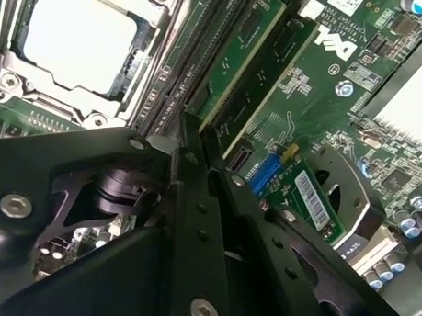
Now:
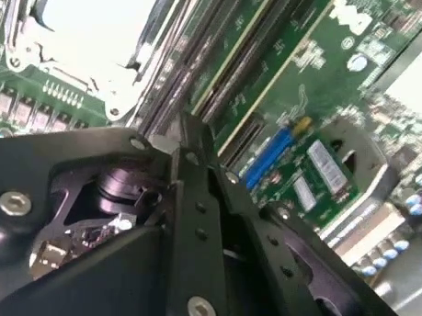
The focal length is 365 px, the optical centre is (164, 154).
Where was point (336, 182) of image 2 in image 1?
[322, 217]
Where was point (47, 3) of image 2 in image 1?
[27, 36]
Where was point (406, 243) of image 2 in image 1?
[402, 266]
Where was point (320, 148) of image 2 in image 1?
[305, 180]
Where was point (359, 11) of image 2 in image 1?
[343, 39]
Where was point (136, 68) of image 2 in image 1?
[119, 98]
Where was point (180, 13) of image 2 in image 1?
[161, 44]
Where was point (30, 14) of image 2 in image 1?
[11, 47]
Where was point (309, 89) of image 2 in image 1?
[296, 116]
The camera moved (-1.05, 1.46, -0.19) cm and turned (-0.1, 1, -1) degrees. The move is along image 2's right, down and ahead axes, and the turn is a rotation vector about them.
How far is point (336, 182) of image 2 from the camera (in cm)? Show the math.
Same point in image 1: (322, 217)
Lens distortion: small
With the camera's turn undone = (322, 217) rotated by (0.1, -1, 1) degrees = (313, 219)
Parallax in y = 219 - 182 = 37 px
Pixels from centre = 219 - 154 = 65 px
Depth = (focal length * move down - pixels from centre * move ahead) / parallax = (365 * 1.46 - 65 * (-0.19)) / 37 = (532.9 - (-12.35)) / 37 = 545.25 / 37 = 14.7 cm
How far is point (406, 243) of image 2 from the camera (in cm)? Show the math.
Same point in image 1: (402, 266)
Lens distortion: small
With the camera's turn undone = (402, 266) rotated by (0.1, -1, 1) degrees = (391, 268)
Parallax in y = 268 - 243 = 25 px
Pixels from centre = 268 - 154 = 114 px
Depth = (focal length * move down - pixels from centre * move ahead) / parallax = (365 * 1.46 - 114 * (-0.19)) / 25 = (532.9 - (-21.66)) / 25 = 554.56 / 25 = 22.2 cm
